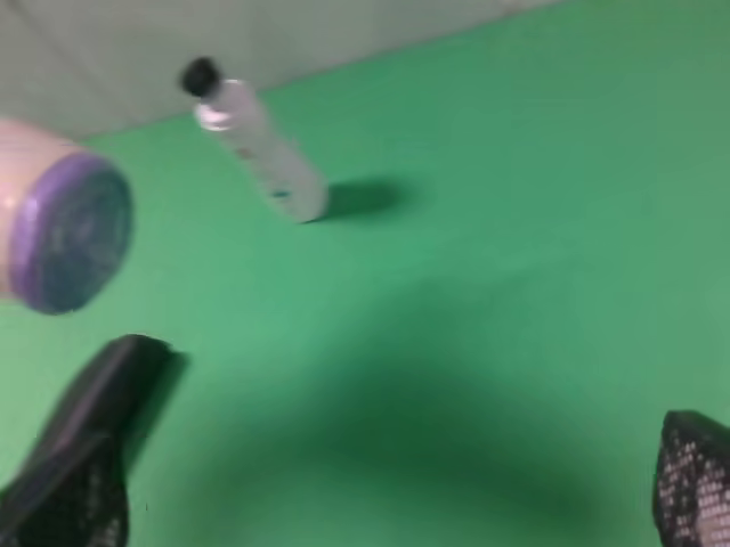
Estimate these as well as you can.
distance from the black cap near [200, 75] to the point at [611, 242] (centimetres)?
About 27.1 cm
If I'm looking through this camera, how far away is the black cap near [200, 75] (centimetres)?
About 41.3 cm
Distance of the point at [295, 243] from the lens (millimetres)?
About 543 mm
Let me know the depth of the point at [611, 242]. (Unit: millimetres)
About 437 mm
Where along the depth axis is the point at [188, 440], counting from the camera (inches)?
About 18.9 in
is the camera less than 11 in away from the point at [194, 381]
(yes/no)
No
